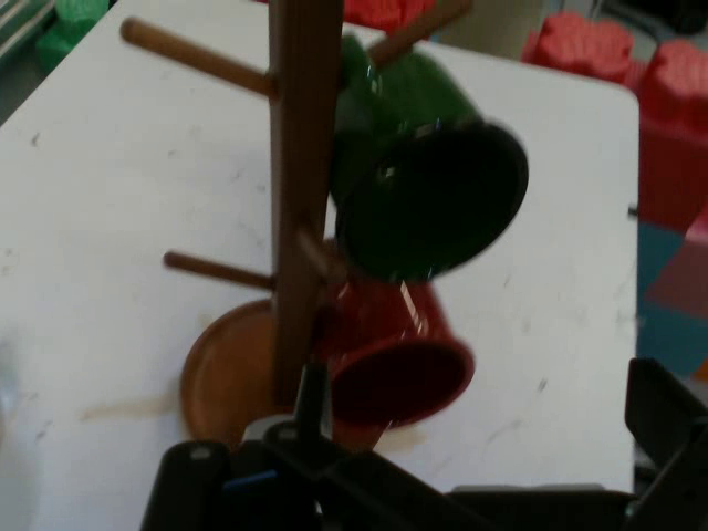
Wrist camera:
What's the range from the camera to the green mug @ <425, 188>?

12.9 inches

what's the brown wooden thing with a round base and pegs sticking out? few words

a mug tree

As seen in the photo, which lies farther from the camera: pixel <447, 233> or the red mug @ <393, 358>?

the red mug @ <393, 358>

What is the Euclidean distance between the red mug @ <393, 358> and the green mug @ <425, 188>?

6.2 inches

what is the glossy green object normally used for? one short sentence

It's used for drinking hot drinks like coffee or tea.

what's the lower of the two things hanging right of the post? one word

mug

